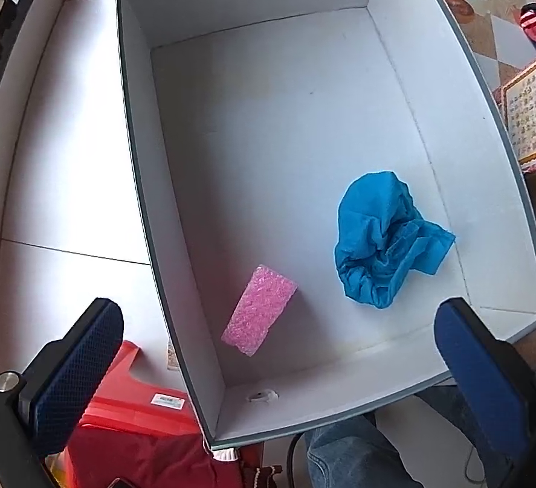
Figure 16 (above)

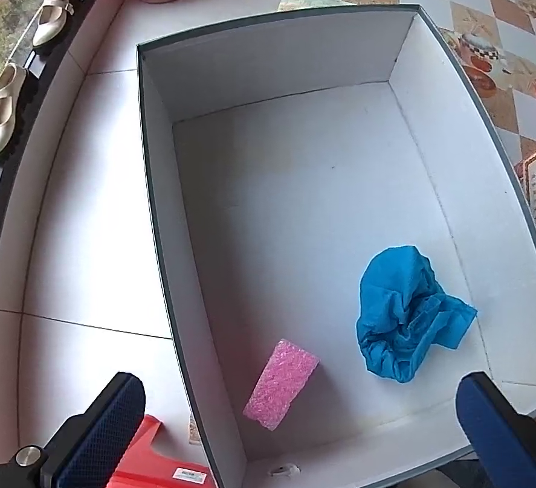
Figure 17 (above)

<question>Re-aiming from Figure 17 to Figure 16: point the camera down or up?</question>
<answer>down</answer>
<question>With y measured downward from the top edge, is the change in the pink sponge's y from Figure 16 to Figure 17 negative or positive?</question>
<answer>positive</answer>
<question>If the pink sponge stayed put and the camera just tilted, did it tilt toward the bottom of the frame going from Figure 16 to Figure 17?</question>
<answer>no</answer>
